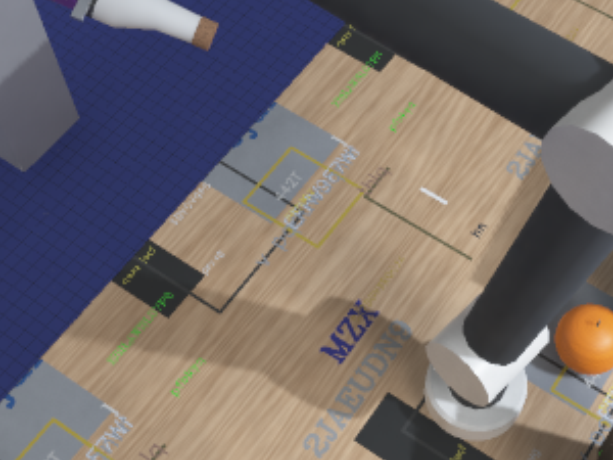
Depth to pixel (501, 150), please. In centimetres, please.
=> about 113.7 centimeters
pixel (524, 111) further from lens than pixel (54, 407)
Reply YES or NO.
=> NO
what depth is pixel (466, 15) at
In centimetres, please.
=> about 59.3 centimeters
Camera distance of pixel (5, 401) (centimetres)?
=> about 101.6 centimeters
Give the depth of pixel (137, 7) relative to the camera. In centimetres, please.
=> about 103.4 centimeters
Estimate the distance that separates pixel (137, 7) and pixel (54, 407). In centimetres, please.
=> about 39.4 centimeters
